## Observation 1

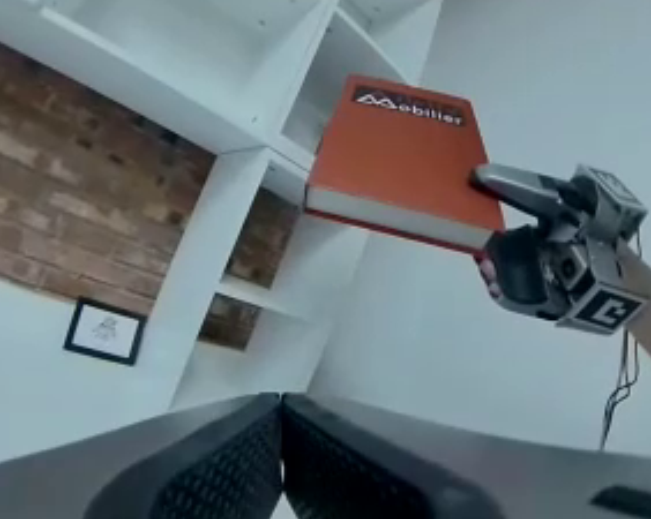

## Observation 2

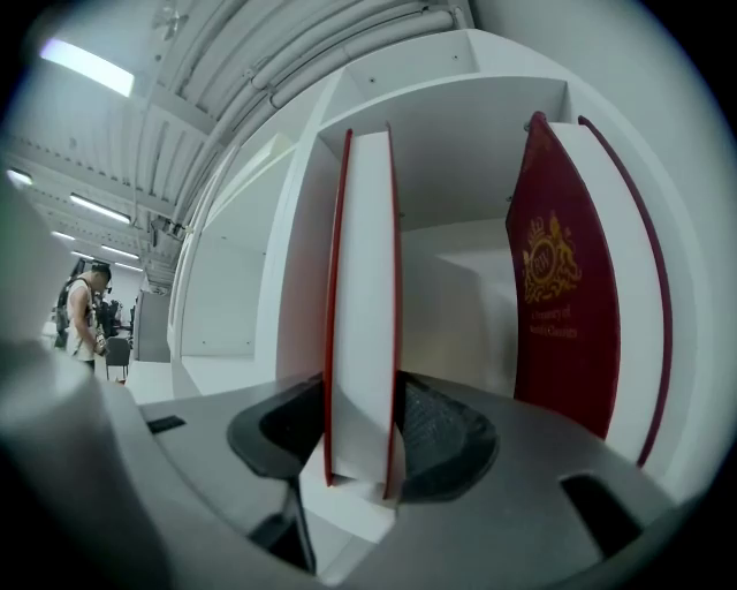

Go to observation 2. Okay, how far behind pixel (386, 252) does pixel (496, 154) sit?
Close to 5.1 centimetres.

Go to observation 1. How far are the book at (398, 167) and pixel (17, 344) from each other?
Estimated: 72.2 centimetres.

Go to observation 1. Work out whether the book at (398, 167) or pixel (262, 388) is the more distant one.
That's pixel (262, 388).

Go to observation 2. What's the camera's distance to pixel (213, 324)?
Roughly 36.6 centimetres.

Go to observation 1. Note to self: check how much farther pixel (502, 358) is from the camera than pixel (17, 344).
30.4 centimetres, approximately.

